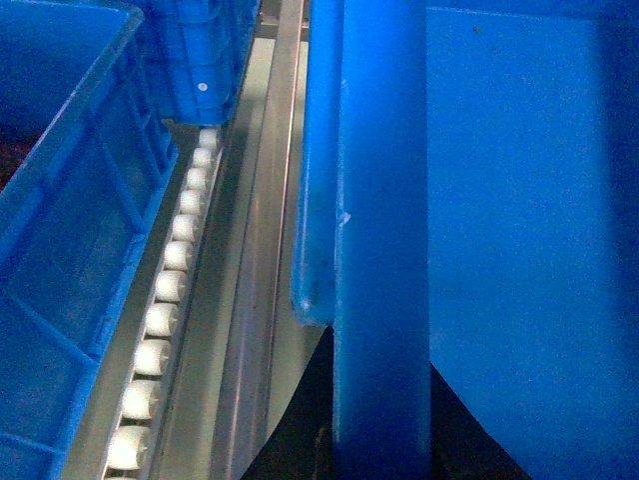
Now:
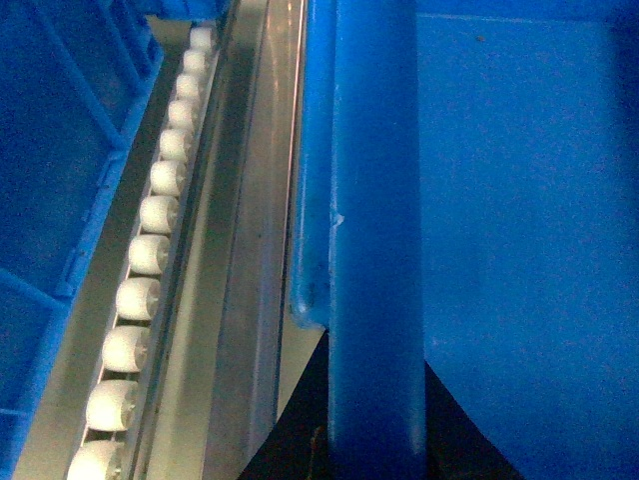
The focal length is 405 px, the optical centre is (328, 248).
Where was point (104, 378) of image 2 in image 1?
[122, 424]
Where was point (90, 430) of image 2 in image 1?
[109, 468]
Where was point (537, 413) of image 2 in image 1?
hidden
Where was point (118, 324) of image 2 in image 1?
[134, 378]
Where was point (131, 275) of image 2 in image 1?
[146, 337]
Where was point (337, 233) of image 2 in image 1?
moved
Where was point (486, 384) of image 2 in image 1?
hidden
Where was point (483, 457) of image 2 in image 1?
on the gripper
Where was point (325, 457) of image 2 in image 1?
on the gripper
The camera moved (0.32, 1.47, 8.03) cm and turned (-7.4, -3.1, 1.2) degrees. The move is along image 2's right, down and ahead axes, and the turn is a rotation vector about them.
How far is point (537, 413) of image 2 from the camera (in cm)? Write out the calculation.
Match in image 1: hidden, so can't triangulate
Depth ≈ 21.2 cm
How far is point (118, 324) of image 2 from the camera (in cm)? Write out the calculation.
Match in image 1: (134, 378)
Lens distortion: small
Corrected for the turn = (134, 378) rotated by (7.4, 3.1, -1.2) degrees = (168, 324)
Shift in x = 168 − 118 = 50 px
Pixels from centre = 168 − 328 = -160 px
Depth = (focal length × move right − pixels from centre × move ahead) / shift = (405 × 0.32 − (-160) × 8.03) / 50 = (129.6 − (-1284.8)) / 50 = 1414.4 / 50 = 28.3 cm
